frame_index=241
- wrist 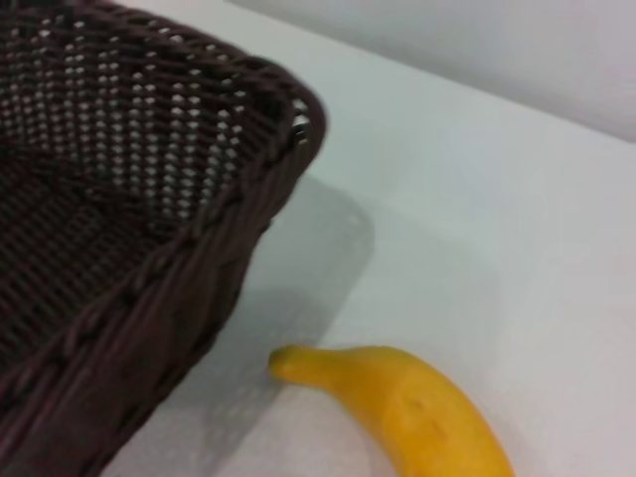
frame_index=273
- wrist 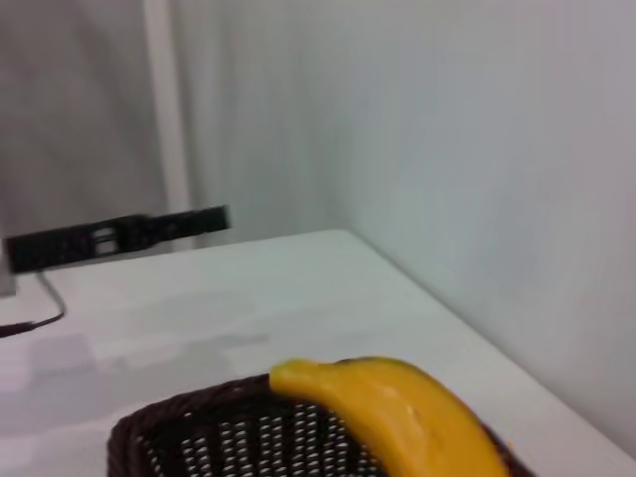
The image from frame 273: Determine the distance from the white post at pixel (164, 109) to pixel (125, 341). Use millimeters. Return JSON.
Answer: {"result_mm": 790}
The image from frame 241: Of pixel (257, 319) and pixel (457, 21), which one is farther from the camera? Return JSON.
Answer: {"result": "pixel (457, 21)"}
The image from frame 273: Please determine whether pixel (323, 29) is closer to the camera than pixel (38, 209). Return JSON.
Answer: {"result": true}
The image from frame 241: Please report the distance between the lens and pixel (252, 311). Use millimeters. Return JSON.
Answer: {"result_mm": 325}
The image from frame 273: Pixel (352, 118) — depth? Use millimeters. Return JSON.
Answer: {"result_mm": 863}
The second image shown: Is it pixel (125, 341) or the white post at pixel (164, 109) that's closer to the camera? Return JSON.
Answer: {"result": "pixel (125, 341)"}
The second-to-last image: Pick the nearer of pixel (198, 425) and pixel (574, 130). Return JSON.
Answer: {"result": "pixel (198, 425)"}
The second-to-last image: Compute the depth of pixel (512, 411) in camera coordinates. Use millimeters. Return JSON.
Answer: {"result_mm": 290}
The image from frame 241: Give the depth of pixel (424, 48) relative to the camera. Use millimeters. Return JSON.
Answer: {"result_mm": 469}
